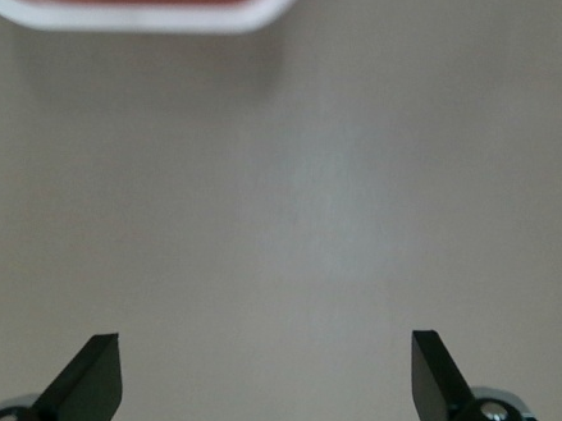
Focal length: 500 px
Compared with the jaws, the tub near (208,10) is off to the left.
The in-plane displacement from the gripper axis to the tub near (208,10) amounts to 0.046 metres to the left and 0.138 metres up.
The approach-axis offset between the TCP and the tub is 0.174 metres.
